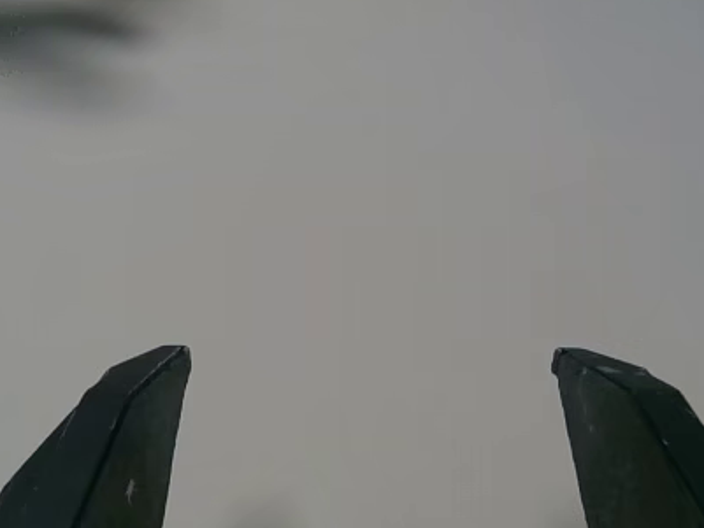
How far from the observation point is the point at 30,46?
34.5 centimetres

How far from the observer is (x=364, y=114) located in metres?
0.31

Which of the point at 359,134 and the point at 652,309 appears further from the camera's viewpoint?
the point at 359,134

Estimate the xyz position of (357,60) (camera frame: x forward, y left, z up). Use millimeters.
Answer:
(355, -2, 101)

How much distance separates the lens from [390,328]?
0.20 m

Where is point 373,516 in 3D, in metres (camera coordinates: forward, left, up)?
(0.155, -0.005, -0.058)

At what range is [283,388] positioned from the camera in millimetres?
181

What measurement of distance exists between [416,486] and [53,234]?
14.6 cm

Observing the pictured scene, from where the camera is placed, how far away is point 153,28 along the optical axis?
37.1 cm

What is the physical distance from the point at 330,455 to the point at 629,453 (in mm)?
84

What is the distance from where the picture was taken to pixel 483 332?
207 mm

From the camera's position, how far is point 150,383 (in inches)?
4.04

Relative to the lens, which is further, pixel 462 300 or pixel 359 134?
pixel 359 134

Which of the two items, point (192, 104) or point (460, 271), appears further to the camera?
point (192, 104)

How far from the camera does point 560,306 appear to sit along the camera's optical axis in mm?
219

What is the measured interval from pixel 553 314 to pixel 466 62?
0.615 feet

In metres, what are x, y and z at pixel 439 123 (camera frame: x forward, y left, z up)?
(0.307, -0.037, 0.060)

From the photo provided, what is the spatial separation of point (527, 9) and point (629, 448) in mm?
382

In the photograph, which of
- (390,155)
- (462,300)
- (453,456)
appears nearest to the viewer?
(453,456)

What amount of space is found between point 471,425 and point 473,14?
0.30 m

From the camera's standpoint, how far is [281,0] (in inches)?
16.48

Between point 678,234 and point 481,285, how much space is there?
84mm

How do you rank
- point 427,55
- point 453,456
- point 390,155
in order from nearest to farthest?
1. point 453,456
2. point 390,155
3. point 427,55
